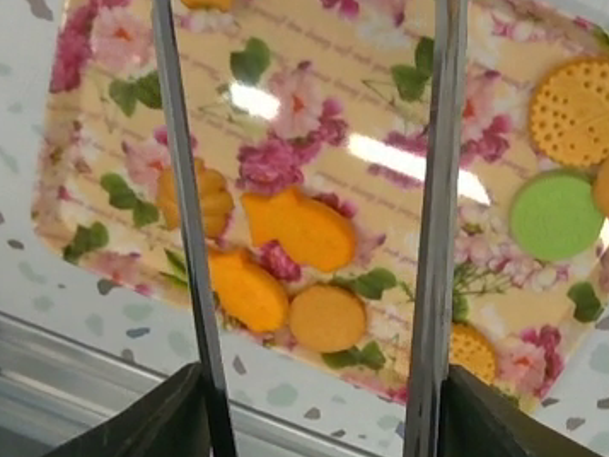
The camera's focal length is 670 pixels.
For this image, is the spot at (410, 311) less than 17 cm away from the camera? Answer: nope
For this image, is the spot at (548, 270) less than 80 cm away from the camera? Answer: yep
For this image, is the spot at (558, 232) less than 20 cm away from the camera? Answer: nope
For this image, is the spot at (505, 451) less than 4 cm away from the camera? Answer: nope
